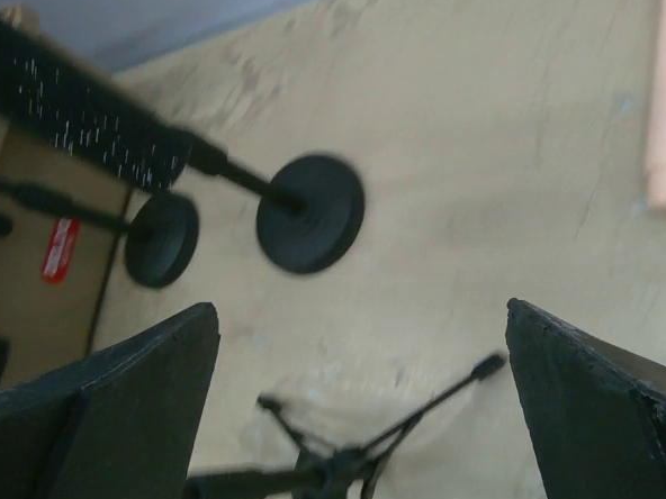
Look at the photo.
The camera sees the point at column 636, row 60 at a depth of 302 mm.
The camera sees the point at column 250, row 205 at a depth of 482 mm.
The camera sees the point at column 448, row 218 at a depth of 350 mm.
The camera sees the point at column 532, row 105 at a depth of 336 mm.
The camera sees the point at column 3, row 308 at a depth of 493 mm.
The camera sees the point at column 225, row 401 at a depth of 428 mm.
